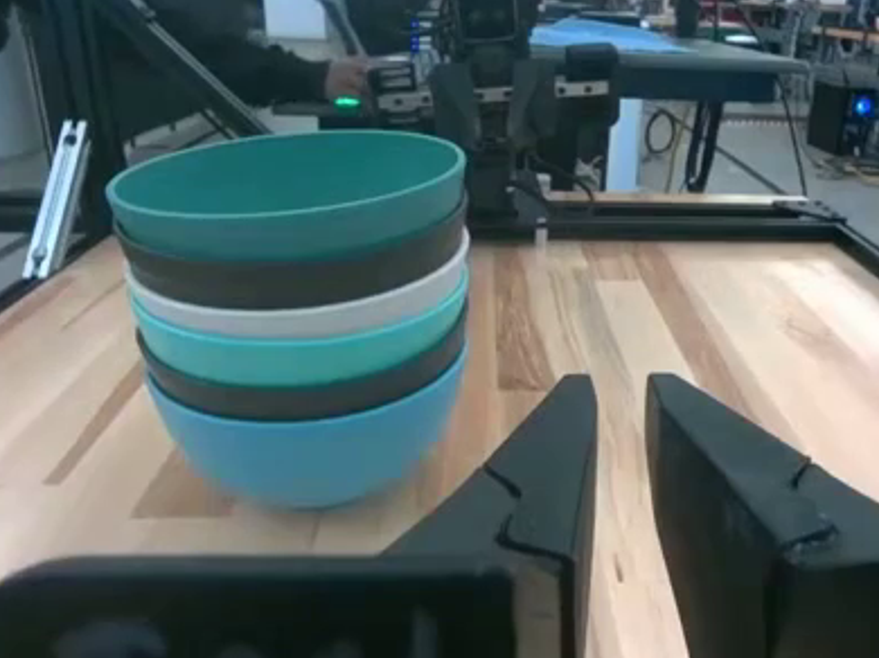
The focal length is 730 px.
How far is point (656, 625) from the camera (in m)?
0.30
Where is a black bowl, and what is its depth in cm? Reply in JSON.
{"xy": [237, 285], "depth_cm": 26.7}
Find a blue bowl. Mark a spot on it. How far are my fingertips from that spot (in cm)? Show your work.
Where the fingertips would meet: at (618, 398), depth ≈ 10.9 cm
Blue bowl: at (312, 463), depth ≈ 30.0 cm
Forward = object depth − fingertip depth = 30.0 − 10.9 = 19.1 cm
Right of the fingertips ≈ -10.8 cm
Down from the fingertips ≈ 5.9 cm
Straight-line distance = √(forward² + right² + down²) = √(19.1² + (-10.8)² + 5.9²) = 22.7 cm
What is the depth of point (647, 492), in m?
0.38
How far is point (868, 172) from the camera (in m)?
5.02
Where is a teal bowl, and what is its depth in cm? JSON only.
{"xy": [217, 188], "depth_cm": 36.1}
